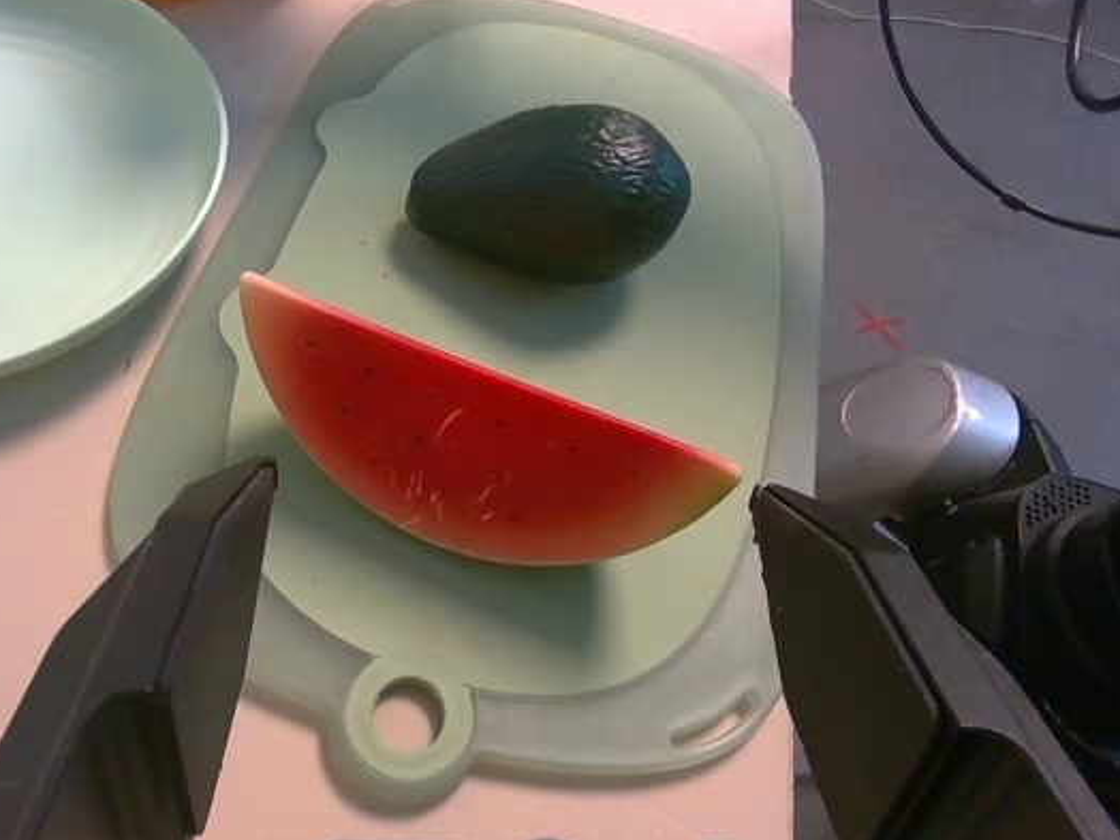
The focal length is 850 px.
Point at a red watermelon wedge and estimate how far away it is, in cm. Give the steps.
Position in the image: (503, 473)
Edges: (263, 377), (667, 536)
Size in the image = sqrt((667 - 263)^2 + (536 - 377)^2) = 434 px
Physical size ≈ 10.1 cm
Depth = focal length * physical size / size in the image = 850 * 10.1 / 434 = 19.8 cm
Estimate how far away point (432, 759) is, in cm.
19.5
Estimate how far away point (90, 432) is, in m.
0.242
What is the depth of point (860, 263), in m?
1.317
